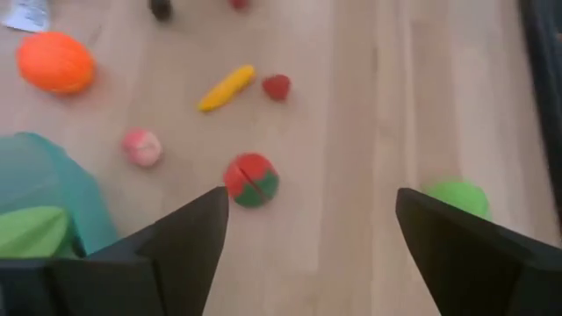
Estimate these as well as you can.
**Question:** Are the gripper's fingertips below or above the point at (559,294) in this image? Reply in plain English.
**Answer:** The gripper's fingertips appear above the point at (559,294) in the image.

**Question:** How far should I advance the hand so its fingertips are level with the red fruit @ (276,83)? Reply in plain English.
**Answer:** Approx. 0.179 m.

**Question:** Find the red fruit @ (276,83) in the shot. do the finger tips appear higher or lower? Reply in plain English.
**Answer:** The finger tips are lower in the shot.

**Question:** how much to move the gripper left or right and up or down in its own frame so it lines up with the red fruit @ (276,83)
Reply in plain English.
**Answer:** It's 0.015 m left and 0.025 m up in the gripper's frame.

